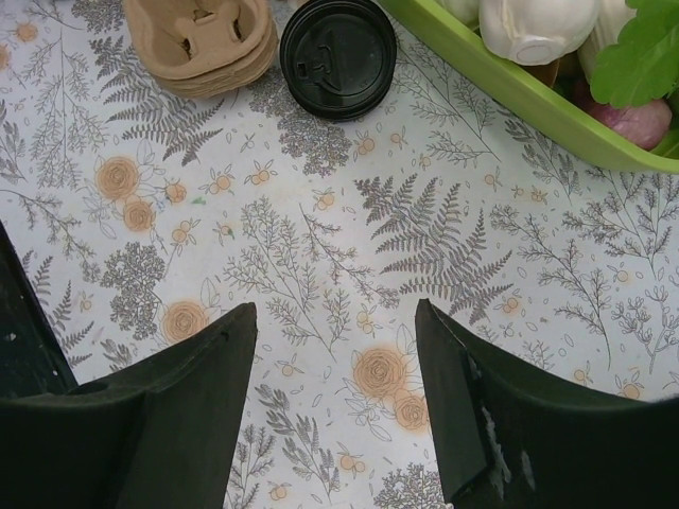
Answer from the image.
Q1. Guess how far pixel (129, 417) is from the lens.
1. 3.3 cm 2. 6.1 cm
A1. 2

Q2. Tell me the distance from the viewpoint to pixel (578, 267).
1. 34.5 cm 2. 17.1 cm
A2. 1

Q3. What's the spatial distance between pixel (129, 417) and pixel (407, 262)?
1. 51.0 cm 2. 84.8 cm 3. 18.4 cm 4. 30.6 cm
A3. 4

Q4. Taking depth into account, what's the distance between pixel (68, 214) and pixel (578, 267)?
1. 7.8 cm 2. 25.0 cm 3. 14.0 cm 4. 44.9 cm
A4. 4

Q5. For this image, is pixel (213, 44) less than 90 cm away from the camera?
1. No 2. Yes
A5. 2

